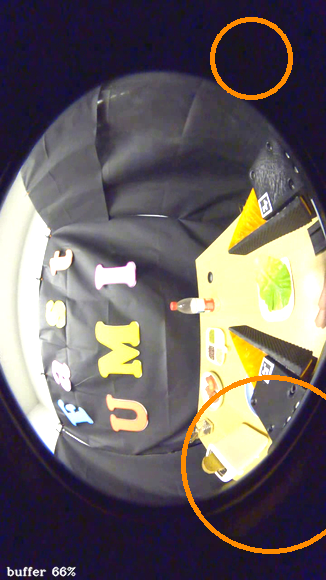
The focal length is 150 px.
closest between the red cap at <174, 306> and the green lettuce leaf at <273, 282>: The green lettuce leaf
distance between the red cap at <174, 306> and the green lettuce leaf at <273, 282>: 0.391m
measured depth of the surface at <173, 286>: 0.920m
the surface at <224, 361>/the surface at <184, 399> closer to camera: The surface at <224, 361>
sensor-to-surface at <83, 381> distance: 0.651m
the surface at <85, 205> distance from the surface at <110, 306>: 0.694m
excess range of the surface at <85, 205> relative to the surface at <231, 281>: 0.207m
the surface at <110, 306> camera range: 0.821m
